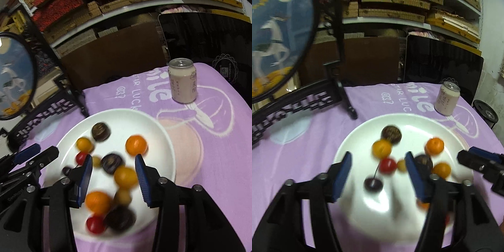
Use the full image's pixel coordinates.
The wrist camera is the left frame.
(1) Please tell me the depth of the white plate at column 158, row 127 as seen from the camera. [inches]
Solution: approximately 8 in
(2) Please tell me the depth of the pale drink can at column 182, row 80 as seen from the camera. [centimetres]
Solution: approximately 21 cm
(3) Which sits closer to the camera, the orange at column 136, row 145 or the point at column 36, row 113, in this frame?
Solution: the orange at column 136, row 145
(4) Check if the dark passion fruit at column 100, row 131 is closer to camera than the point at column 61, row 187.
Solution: no
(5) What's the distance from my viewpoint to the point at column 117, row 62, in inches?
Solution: approximately 35 in
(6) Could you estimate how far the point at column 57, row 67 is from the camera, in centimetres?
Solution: approximately 29 cm
